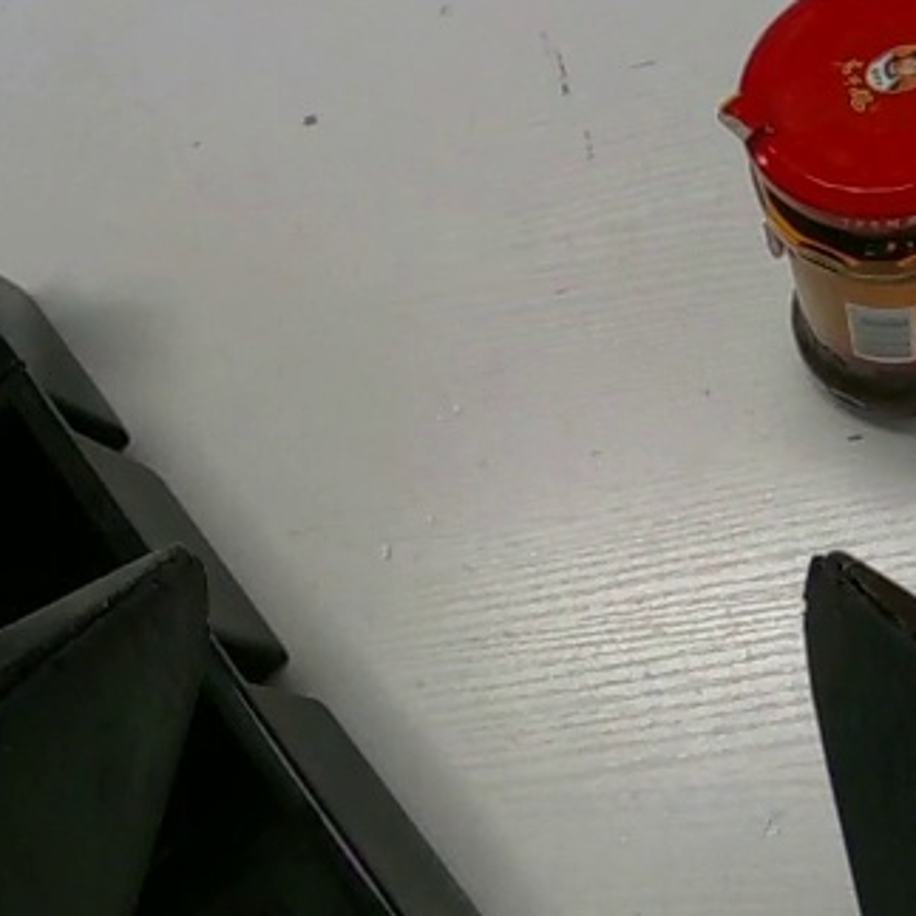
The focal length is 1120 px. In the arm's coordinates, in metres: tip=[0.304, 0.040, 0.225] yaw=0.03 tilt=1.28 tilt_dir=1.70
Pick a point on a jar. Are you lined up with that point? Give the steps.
Jar: at (886, 103)
Spot straight below the gripper: (748, 756)
Offset right in the image ≈ 0.059 m
Offset up in the image ≈ 0.120 m
Image right, in the arm's axes = (cos(yaw), sin(yaw)) = (cos(0.03), sin(0.03)) = (1.000, 0.030)
Image up, in the arm's axes = (-sin(yaw), cos(yaw)) = (-0.030, 1.000)
Move = offset right · image right + offset up · image up = 0.059 · (1.000, 0.030) + 0.120 · (-0.030, 1.000) = (0.055, 0.122) m
Target = tip + move = (0.304, 0.040) + (0.055, 0.122) = (0.359, 0.162) m
Length of the move = √(0.055² + 0.122²) = 0.134 m
Lined up (within 0.02 m)? 0.134 ≥ 0.02, so no
